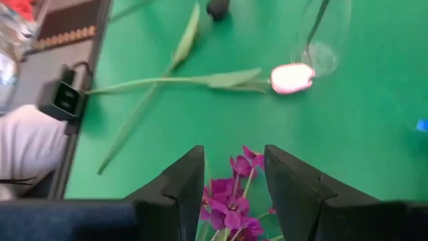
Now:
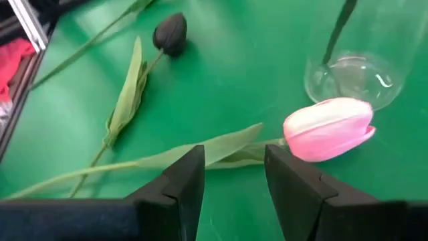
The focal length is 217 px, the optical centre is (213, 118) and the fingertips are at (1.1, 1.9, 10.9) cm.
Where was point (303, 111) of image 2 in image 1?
[283, 67]
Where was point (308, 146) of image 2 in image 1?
[281, 85]
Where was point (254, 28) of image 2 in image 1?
[273, 12]
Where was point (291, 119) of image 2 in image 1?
[275, 70]
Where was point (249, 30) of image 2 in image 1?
[270, 13]
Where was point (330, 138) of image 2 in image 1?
[292, 82]
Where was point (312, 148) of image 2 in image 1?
[283, 86]
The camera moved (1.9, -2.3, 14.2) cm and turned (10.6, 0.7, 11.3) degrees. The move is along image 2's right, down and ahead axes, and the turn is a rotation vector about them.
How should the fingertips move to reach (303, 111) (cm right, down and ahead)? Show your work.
Match in image 1: (283, 67)
Lens distortion: small
Corrected for the turn = (283, 67) rotated by (-10.6, -0.7, -11.3) degrees = (271, 96)
Parallax in x = 271 − 303 = -32 px
Pixels from centre = 271 − 213 = 58 px
Depth = (focal length × move right − pixels from centre × move ahead) ÷ parallax = (217 × 1.9 − 58 × 14.2) ÷ (-32) = (412.3 − 823.6) ÷ (-32) = -411.3 ÷ (-32) = 12.9 cm
Right of the camera = (x − centre x) × depth ÷ focal length = (303 − 213) × 12.9 ÷ 217 = 5.4 cm
Down from the camera = (y − centre y) × depth ÷ focal length = (111 − 118) × 12.9 ÷ 217 = -0.4 cm
Offset = (right, down, depth) − fingertips = (5.4, -0.4, 12.9) − (1.1, 1.9, 10.9) = (4.3, -2.3, 2.0) cm
Between the fingers? no
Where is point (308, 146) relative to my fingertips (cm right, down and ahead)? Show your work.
Match in image 1: (281, 85)
Lens distortion: small
Corrected for the turn = (281, 85) rotated by (-10.6, -0.7, -11.3) degrees = (273, 113)
Parallax in x = 273 − 308 = -35 px
Pixels from centre = 273 − 213 = 60 px
Depth = (focal length × move right − pixels from centre × move ahead) ÷ parallax = (217 × 1.9 − 60 × 14.2) ÷ (-35) = (412.3 − 852) ÷ (-35) = -439.7 ÷ (-35) = 12.6 cm
Right of the camera = (x − centre x) × depth ÷ focal length = (308 − 213) × 12.6 ÷ 217 = 5.5 cm
Down from the camera = (y − centre y) × depth ÷ focal length = (146 − 118) × 12.6 ÷ 217 = 1.6 cm
Offset = (right, down, depth) − fingertips = (5.5, 1.6, 12.6) − (1.1, 1.9, 10.9) = (4.4, -0.3, 1.7) cm
Between the fingers? no
